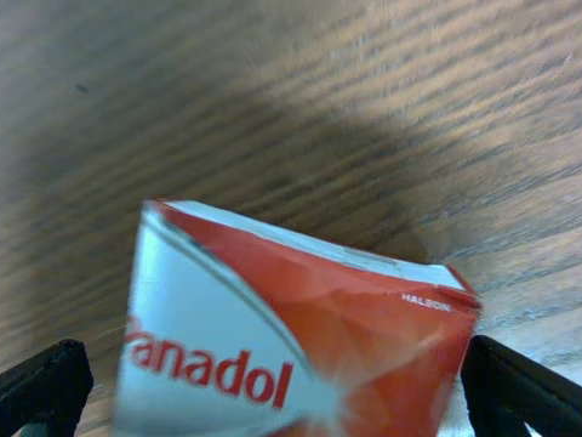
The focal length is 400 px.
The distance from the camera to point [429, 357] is 3in.
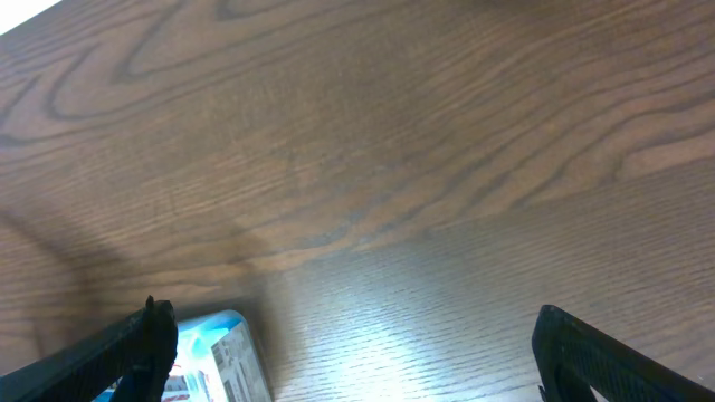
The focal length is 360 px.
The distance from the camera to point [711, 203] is 10in.
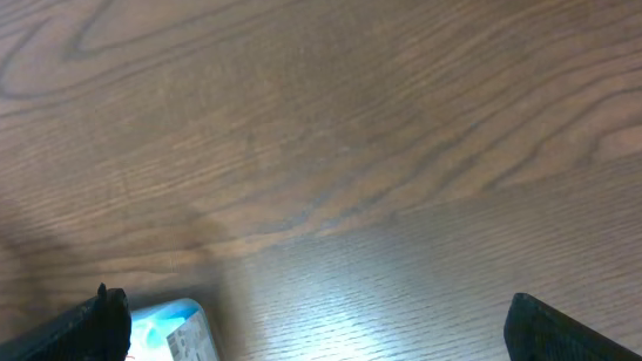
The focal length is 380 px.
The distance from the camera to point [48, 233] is 16in.
